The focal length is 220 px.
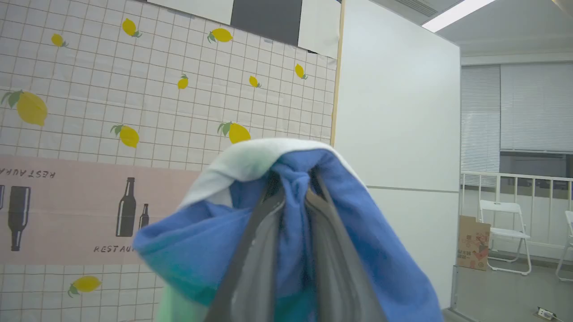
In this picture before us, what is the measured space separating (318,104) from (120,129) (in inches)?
27.64

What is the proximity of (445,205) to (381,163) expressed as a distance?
0.51 meters

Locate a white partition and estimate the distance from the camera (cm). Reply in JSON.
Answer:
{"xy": [398, 134], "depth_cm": 111.2}

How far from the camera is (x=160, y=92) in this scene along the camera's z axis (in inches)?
27.82

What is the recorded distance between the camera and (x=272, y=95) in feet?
2.75

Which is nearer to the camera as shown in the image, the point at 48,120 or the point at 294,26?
the point at 48,120

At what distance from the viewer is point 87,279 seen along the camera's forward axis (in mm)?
629

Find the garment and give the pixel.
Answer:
[358, 232]

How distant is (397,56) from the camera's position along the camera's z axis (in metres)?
1.06

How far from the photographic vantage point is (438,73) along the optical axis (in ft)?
3.82

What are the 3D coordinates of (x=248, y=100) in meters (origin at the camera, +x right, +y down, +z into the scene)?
(-0.134, -0.193, 0.806)

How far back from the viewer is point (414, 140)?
3.809ft

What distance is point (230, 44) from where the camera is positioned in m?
0.78

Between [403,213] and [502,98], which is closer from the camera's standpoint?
[403,213]

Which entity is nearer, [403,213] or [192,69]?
[192,69]

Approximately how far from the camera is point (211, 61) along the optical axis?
2.500 feet

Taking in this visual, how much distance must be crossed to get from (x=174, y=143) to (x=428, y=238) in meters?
1.38

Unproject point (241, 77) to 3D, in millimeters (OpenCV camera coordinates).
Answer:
(-157, -274, 798)

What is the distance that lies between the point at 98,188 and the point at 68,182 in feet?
0.27
